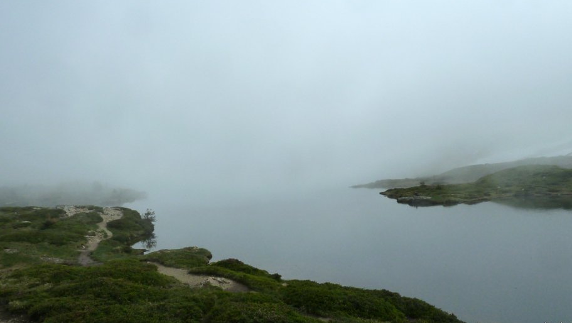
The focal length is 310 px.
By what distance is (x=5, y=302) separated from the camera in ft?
77.4

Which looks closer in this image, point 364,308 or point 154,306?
point 154,306

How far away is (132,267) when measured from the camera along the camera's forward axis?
3549 centimetres

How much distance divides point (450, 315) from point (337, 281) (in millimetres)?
20802

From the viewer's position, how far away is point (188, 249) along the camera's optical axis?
6096 cm

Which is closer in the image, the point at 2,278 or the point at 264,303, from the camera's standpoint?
the point at 264,303

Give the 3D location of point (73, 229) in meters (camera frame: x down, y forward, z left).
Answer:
(15.64, 69.46, 48.53)

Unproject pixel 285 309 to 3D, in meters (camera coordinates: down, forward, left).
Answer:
(10.81, 22.43, 0.07)

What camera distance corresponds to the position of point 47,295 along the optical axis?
24214mm

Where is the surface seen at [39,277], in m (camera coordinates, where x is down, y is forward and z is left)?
(11.42, 29.80, 24.22)

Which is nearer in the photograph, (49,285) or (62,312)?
(62,312)

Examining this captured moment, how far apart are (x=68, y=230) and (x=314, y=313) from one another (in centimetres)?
6657

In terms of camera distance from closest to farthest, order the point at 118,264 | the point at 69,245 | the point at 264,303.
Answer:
1. the point at 264,303
2. the point at 118,264
3. the point at 69,245

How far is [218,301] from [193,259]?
2802 cm

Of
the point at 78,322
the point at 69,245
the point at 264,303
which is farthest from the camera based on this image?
the point at 69,245

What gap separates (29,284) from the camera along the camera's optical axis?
2737 centimetres

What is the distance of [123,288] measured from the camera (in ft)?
84.5

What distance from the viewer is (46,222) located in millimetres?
71952

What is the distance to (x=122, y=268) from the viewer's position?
33.6 metres

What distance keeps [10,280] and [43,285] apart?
536 cm

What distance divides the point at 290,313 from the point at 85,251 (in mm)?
52516

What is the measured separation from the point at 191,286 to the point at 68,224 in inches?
2295

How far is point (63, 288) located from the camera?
83.7 feet
